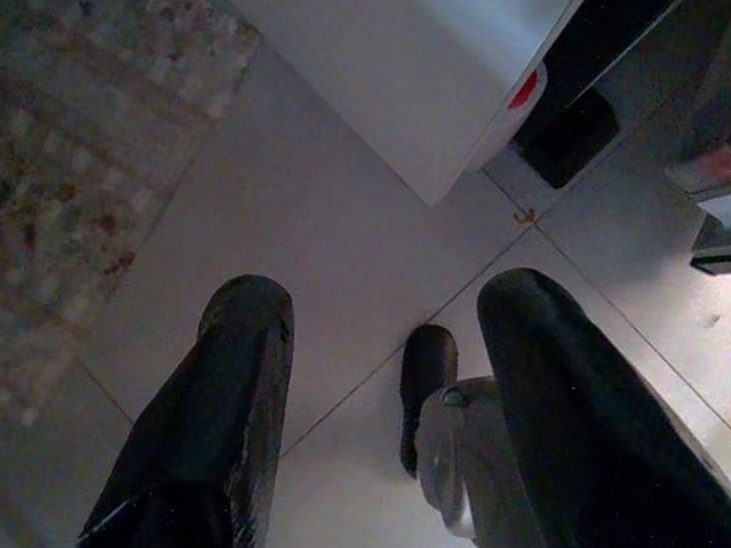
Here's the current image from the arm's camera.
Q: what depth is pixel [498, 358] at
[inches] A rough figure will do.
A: 4
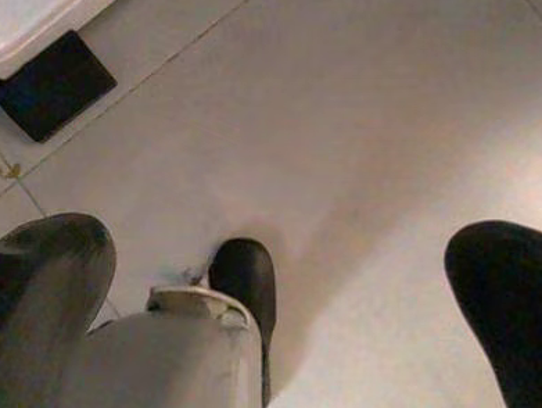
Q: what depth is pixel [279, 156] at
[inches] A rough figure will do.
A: 24
